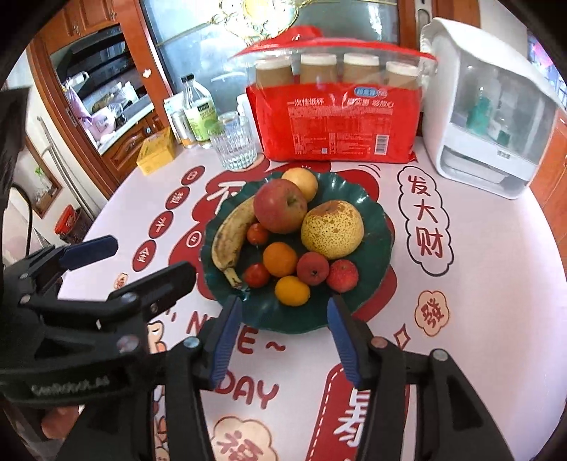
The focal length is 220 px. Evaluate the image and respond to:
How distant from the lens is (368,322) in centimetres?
20.6

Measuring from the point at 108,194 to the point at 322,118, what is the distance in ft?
4.184

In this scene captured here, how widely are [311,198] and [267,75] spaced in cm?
19.6

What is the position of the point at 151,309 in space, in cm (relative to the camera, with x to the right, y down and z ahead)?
(-5.6, 2.7, 7.6)

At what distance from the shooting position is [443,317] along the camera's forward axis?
18.8 cm

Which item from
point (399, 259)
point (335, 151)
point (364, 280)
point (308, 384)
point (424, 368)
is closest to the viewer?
point (424, 368)

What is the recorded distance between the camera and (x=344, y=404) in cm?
16.3

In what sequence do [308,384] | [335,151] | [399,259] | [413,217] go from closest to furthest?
[308,384] < [399,259] < [413,217] < [335,151]

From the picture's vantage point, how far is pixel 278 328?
19.6 centimetres

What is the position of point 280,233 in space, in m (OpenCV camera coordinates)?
(-0.005, -0.013, 0.251)

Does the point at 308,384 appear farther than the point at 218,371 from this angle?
Yes

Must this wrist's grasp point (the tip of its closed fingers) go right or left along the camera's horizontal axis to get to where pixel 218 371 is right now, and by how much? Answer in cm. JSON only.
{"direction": "left", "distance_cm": 2.7}

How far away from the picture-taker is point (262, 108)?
0.940 feet

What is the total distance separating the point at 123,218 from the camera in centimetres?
38.3

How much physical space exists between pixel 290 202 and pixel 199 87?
1.270ft

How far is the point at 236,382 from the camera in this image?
191 mm

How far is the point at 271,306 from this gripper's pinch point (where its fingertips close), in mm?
99

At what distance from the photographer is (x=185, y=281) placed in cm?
9.9

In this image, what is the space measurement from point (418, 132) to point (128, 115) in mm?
1591

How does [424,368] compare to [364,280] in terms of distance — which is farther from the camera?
[364,280]

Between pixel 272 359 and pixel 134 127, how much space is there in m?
1.556

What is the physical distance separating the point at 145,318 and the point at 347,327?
0.085 m

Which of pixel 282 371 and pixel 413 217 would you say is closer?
pixel 282 371

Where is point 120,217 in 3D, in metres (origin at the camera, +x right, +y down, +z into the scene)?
(-0.376, -0.060, 0.389)

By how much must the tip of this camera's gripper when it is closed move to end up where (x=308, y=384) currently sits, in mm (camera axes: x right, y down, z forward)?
(22, 103, 52)

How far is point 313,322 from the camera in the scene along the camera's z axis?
0.643 ft

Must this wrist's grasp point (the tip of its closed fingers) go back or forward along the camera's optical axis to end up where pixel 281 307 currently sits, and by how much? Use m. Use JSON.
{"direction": "forward", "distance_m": 0.092}
